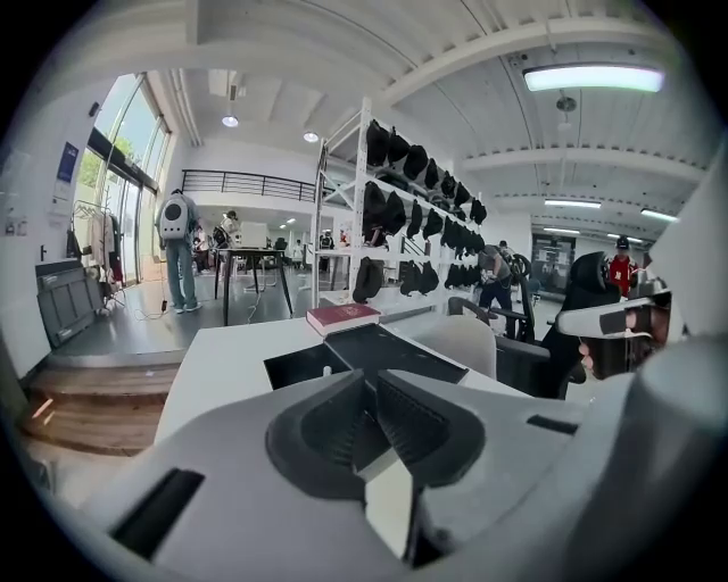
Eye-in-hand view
straight-line distance point (297,156) to point (514,191) (metres) ... 6.1
pixel of the box ... (299,367)
spatial distance point (503,168) to point (495,193) (metres) ... 1.2
